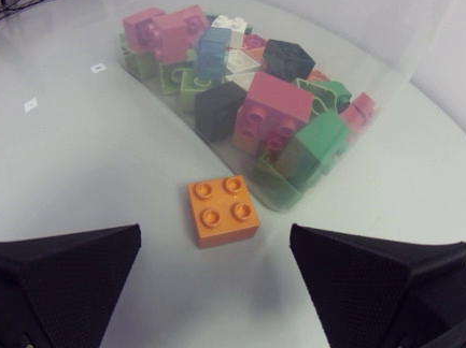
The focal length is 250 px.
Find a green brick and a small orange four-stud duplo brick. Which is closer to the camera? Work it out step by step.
Green brick: at (140, 62), depth ~ 18.2 cm
Small orange four-stud duplo brick: at (224, 214), depth ~ 12.1 cm
Comparison: 12.1 < 18.2
Closer: small orange four-stud duplo brick
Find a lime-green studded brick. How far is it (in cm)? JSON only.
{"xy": [196, 84], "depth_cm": 13.0}
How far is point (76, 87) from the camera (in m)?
0.207
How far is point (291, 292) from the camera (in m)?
0.117
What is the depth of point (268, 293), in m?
0.116
